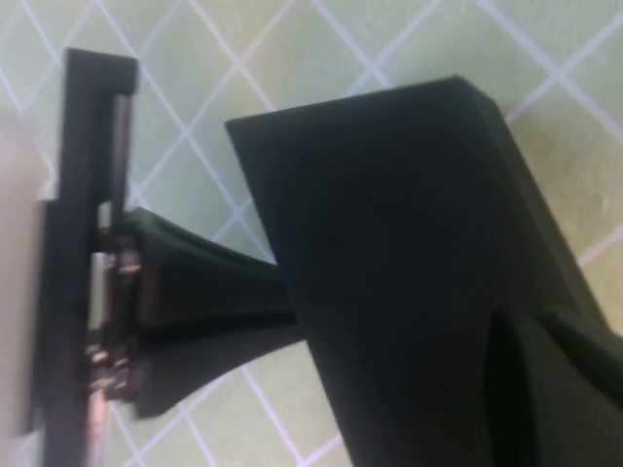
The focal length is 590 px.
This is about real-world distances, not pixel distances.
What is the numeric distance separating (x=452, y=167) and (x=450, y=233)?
0.02m

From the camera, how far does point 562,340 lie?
0.327 ft

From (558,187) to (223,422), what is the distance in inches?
6.32

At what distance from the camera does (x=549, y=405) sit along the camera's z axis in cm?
7.4

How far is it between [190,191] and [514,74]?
0.533 ft

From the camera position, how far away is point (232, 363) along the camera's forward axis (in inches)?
7.47

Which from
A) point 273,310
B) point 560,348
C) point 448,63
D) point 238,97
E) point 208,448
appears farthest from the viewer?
point 238,97

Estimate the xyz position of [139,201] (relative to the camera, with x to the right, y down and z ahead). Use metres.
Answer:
(-0.091, -0.024, 0.318)

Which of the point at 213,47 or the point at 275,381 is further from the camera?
the point at 213,47

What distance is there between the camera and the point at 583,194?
200 millimetres

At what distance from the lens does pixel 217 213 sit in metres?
0.29

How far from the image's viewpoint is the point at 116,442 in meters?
0.29

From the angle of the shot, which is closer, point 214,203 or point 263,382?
point 263,382

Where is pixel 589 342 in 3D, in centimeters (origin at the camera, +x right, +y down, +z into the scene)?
(4.5, 1.6, 9.6)

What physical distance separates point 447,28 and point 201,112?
0.13 meters

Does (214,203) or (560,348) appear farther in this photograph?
(214,203)

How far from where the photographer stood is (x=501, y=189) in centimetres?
14.8

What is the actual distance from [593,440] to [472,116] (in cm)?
10.7

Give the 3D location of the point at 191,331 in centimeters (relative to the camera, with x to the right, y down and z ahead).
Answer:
(-3.5, 2.5, 17.4)

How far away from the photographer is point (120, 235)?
0.555 feet

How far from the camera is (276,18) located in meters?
0.27

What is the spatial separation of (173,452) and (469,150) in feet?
0.63

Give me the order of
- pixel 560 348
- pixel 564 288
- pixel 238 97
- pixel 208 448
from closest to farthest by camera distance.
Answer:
1. pixel 560 348
2. pixel 564 288
3. pixel 208 448
4. pixel 238 97
